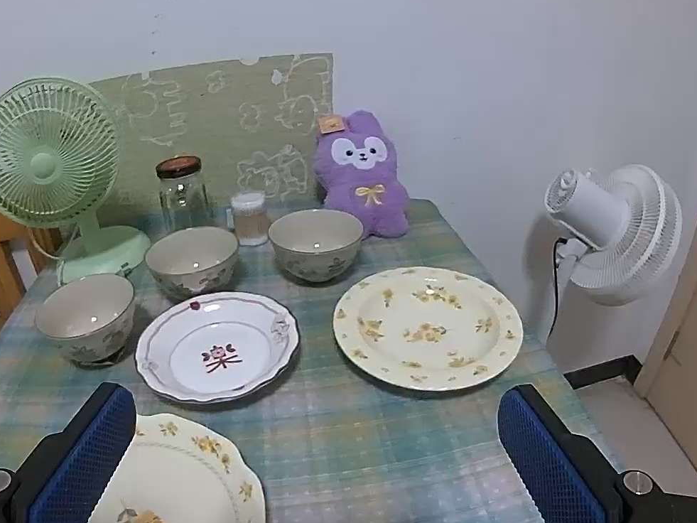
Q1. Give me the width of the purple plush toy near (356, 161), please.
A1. 117 millimeters

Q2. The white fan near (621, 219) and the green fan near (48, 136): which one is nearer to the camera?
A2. The green fan

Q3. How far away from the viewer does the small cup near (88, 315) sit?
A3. 476 millimeters

